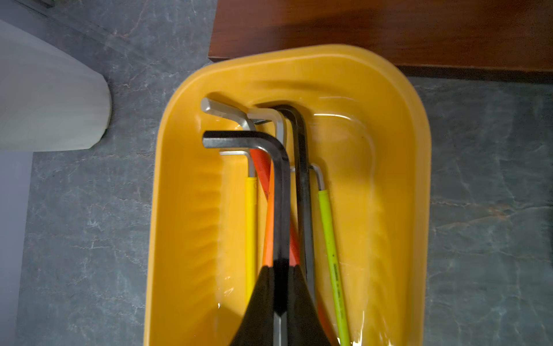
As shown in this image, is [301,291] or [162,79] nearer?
[301,291]

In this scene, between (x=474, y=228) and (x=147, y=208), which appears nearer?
(x=474, y=228)

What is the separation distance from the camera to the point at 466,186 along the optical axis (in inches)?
5.03

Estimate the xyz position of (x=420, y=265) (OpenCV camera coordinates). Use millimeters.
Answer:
(62, 38, 83)

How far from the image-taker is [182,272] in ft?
0.51

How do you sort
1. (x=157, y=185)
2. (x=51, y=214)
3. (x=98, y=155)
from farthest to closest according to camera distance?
(x=51, y=214)
(x=98, y=155)
(x=157, y=185)

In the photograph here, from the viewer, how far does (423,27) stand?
0.13m

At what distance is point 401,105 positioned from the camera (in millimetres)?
92

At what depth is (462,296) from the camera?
0.13m

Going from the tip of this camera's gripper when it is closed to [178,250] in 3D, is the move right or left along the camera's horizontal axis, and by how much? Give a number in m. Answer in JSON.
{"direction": "left", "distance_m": 0.077}

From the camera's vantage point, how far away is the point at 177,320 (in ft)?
0.50

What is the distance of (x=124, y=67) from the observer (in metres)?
0.26

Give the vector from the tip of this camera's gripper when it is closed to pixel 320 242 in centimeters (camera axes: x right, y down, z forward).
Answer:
(3.5, 0.4, 6.0)

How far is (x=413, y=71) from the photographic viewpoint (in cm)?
13.5

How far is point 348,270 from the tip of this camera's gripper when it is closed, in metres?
0.08

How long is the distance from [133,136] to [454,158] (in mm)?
327

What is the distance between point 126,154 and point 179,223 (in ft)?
0.55

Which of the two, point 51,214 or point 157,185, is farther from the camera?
point 51,214

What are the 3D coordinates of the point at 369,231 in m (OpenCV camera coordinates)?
(0.070, 0.043, 0.144)

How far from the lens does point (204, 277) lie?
0.18m

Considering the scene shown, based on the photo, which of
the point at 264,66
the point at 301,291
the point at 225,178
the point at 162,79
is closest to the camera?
the point at 301,291

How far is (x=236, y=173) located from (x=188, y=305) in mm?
111

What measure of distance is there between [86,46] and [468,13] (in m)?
0.45

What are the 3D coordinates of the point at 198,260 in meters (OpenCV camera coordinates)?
(-0.068, 0.073, 0.169)

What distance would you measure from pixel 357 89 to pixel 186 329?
0.21 metres

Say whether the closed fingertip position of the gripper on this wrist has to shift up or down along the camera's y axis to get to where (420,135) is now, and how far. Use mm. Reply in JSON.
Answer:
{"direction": "up", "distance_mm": 65}
